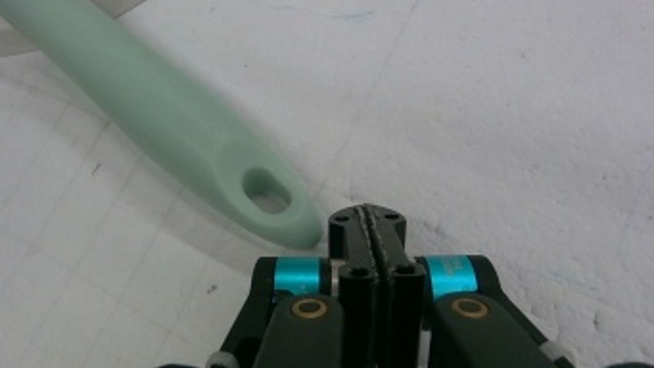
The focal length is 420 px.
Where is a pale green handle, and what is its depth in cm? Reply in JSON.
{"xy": [152, 112], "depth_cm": 12.3}
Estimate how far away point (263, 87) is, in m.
0.13
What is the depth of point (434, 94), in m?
0.12
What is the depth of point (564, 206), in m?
0.11
